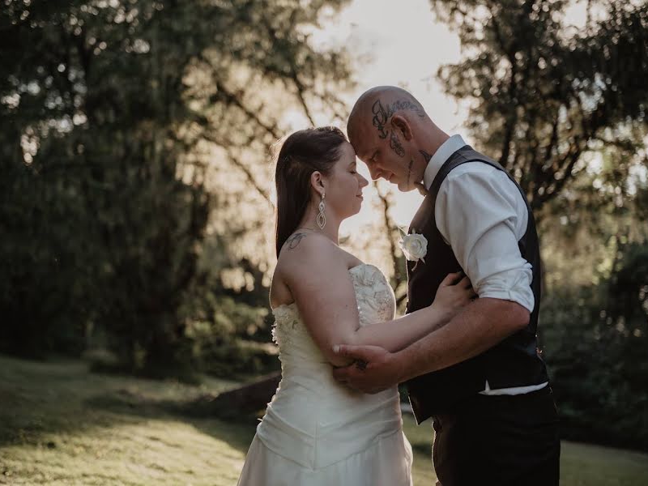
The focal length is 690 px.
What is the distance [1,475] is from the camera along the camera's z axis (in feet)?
16.6

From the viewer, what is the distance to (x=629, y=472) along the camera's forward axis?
8.66 metres

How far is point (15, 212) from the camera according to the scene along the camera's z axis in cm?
764

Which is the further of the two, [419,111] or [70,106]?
[70,106]

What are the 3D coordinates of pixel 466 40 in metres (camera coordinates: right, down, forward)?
(1.59, -2.27, 7.67)

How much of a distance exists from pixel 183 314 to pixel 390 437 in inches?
442

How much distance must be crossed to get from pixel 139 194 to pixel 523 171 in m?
5.84

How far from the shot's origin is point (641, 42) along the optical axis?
276 inches

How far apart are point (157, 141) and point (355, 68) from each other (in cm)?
296

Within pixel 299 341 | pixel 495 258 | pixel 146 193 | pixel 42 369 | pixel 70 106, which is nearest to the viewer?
pixel 495 258

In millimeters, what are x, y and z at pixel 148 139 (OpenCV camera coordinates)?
(-2516, -1482, 9826)

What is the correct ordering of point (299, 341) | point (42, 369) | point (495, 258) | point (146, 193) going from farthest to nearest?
point (42, 369) → point (146, 193) → point (299, 341) → point (495, 258)

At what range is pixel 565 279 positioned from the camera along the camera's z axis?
13.0m

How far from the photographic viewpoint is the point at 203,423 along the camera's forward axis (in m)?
9.33

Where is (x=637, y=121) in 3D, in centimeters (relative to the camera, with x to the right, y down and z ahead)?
(345, -134, 755)

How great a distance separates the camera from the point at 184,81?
31.5 ft

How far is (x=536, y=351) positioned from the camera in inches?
89.5

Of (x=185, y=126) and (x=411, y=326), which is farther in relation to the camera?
(x=185, y=126)

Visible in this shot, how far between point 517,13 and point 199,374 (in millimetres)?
9641

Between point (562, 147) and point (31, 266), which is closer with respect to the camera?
point (562, 147)

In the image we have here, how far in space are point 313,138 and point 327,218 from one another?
323mm

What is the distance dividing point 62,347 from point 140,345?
6.65 metres

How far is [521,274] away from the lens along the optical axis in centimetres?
200
